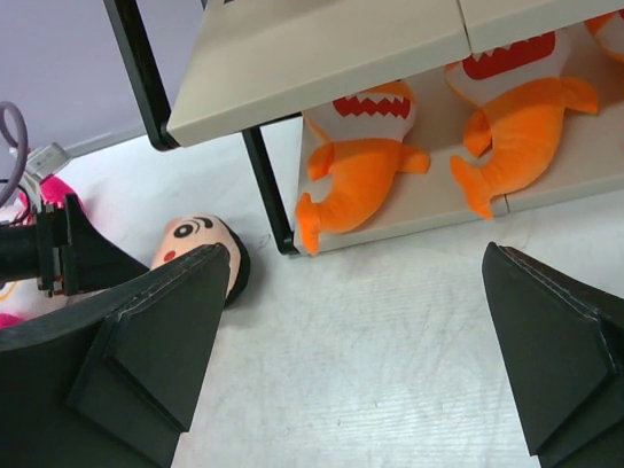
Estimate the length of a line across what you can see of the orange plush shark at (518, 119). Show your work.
Actual size ≈ 12.9 cm
Opposite edges: (464, 144), (591, 86)
Apparent size = √((591 − 464)² + (144 − 86)²) = 140 px
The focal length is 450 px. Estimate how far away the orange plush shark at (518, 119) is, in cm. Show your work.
Distance = focal length × actual size ÷ apparent size = 450 × 12.9 ÷ 140 = 41.5 cm
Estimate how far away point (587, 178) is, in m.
0.41
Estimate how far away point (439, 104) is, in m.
0.52
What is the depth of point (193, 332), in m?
0.12
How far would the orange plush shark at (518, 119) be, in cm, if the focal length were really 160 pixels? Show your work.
Distance = focal length × actual size ÷ apparent size = 160 × 12.9 ÷ 140 = 14.7 cm
